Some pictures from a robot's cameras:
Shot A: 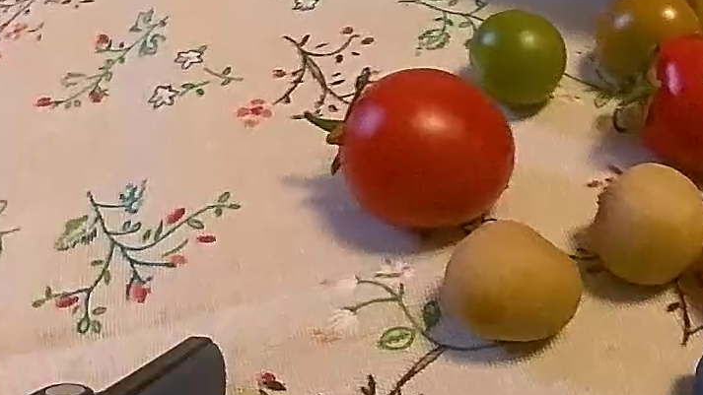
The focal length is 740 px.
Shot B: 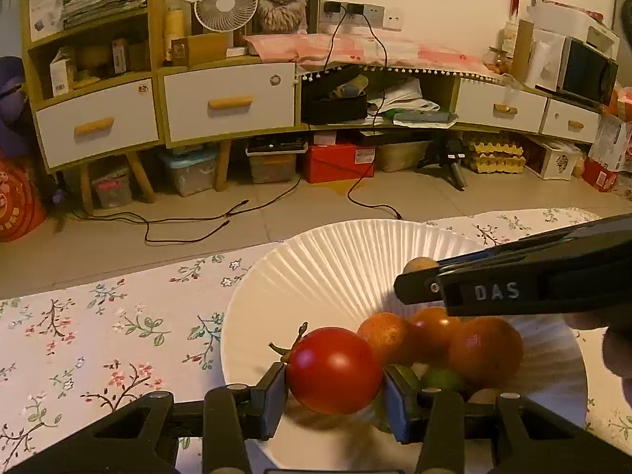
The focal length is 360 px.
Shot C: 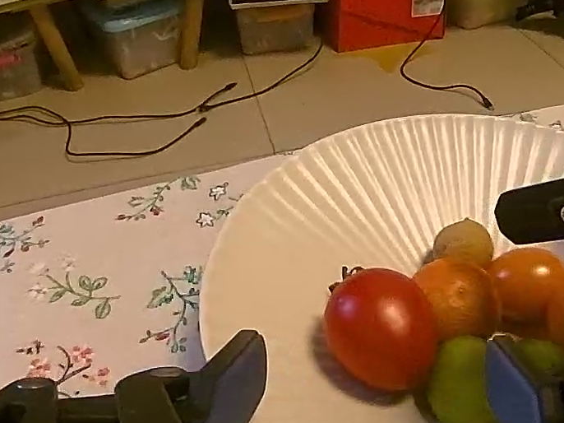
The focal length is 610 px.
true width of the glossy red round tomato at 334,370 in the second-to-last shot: 0.037 meters
